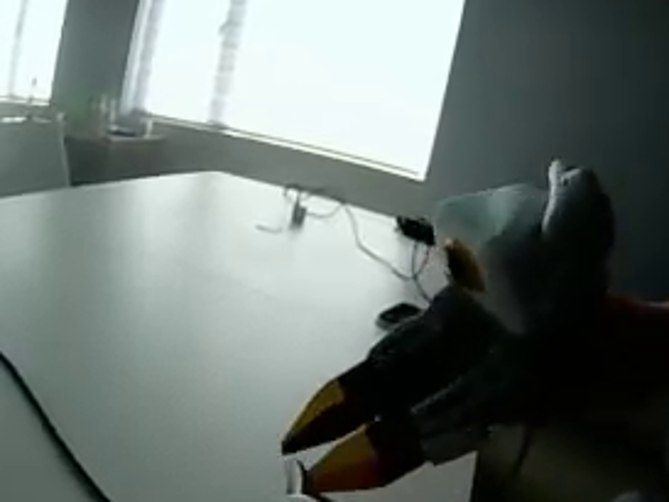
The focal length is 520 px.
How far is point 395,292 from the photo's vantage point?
107.9 centimetres

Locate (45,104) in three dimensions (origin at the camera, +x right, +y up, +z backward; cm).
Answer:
(-196.8, 108.9, -311.6)

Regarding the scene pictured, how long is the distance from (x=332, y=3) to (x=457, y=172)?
105.7 centimetres

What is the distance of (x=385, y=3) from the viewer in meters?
2.316

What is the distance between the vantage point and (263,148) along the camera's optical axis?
2572 millimetres

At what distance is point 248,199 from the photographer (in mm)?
1720

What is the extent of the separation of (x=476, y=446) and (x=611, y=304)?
102mm

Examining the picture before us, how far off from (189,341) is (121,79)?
273.0 centimetres

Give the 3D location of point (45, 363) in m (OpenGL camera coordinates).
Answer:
(-0.329, -0.122, -0.514)

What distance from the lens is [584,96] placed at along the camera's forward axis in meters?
1.986

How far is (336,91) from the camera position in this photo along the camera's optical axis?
2.477m

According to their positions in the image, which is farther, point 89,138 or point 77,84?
point 77,84

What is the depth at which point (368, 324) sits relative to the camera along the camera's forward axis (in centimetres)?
87.3

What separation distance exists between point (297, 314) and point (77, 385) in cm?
40.8

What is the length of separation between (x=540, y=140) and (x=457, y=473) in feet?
6.240

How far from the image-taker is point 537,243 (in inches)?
8.15

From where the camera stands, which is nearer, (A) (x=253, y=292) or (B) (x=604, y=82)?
(A) (x=253, y=292)

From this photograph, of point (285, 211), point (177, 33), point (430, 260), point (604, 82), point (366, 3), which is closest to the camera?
point (430, 260)

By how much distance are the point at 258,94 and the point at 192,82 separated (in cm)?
44.1

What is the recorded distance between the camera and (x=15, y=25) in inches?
125.11

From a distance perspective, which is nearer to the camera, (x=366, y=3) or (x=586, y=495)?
(x=586, y=495)

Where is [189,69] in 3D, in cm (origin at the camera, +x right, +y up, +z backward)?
(-79.5, 105.3, -275.4)

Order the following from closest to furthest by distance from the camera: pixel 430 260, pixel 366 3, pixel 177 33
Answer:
pixel 430 260, pixel 366 3, pixel 177 33
